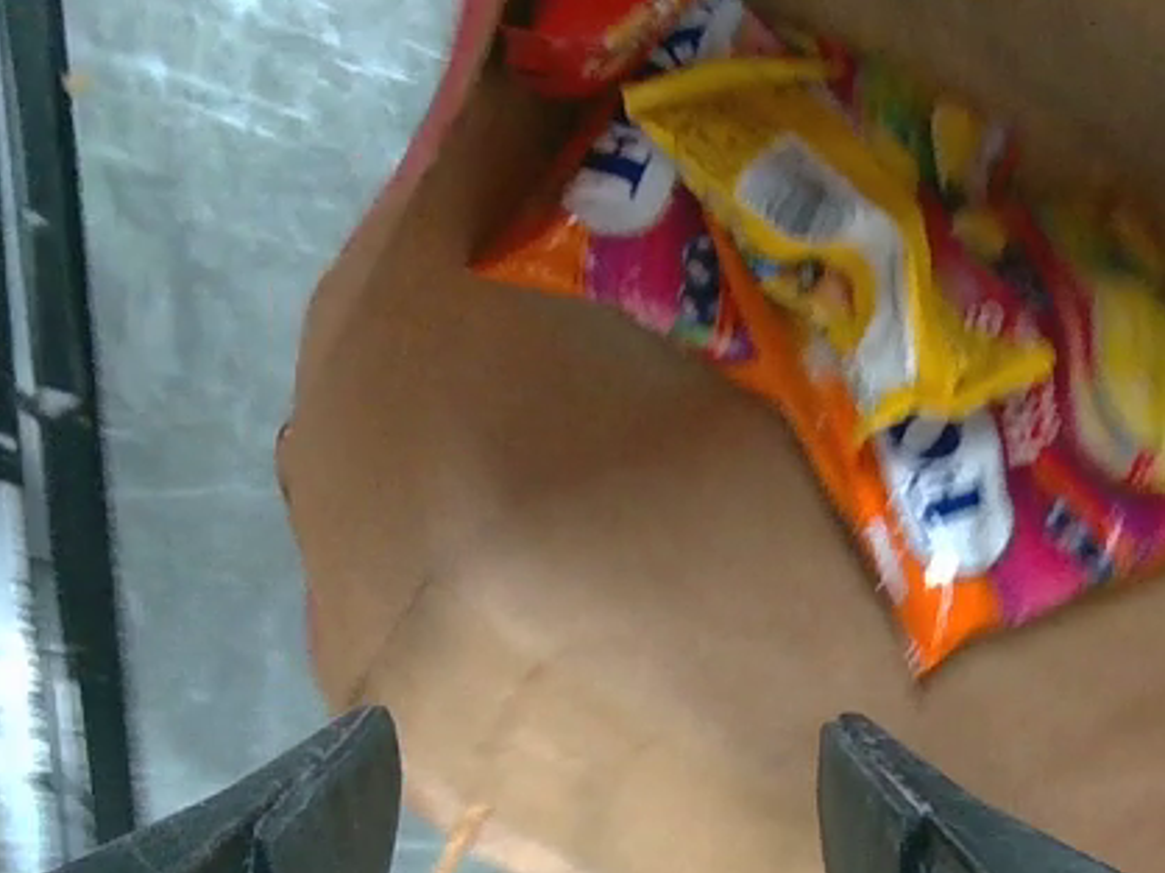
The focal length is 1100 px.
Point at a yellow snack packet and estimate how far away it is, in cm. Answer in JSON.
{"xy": [818, 202], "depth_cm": 26.8}
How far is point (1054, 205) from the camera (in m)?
0.33
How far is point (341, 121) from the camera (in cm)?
32.5
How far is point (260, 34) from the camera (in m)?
0.32
